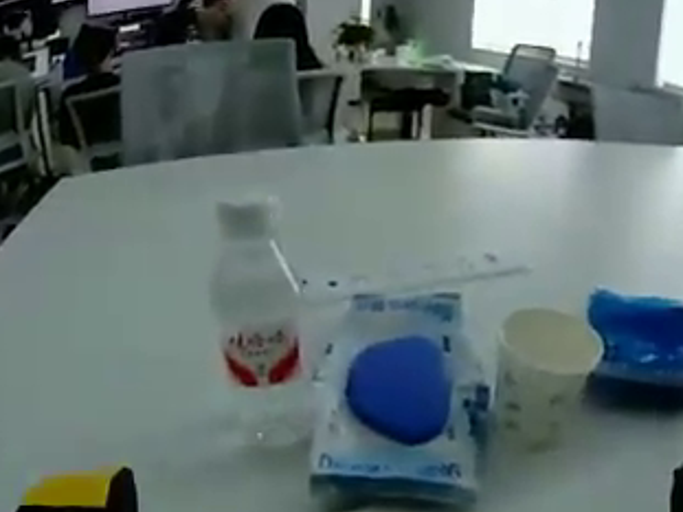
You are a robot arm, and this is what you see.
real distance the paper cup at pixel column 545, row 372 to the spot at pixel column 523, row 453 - 3.2 inches
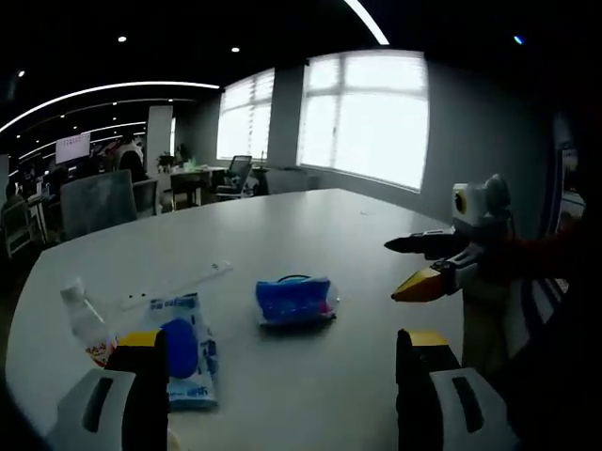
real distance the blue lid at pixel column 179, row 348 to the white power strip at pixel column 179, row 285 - 7.6 inches
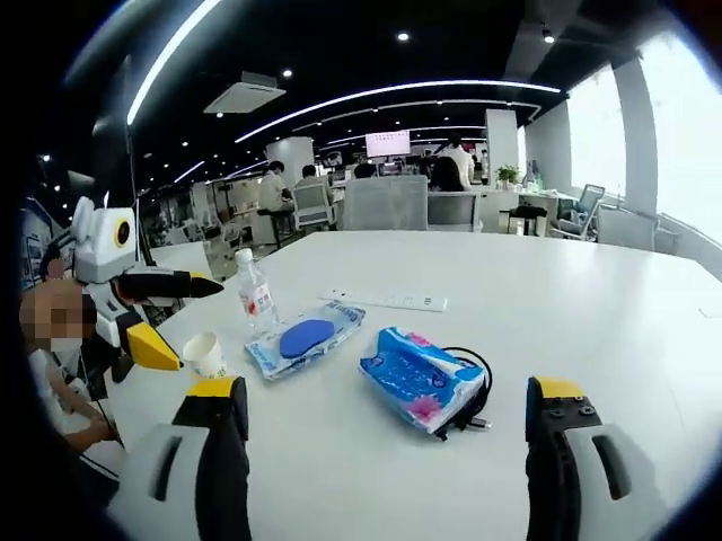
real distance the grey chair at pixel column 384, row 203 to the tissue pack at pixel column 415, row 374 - 44.0 inches
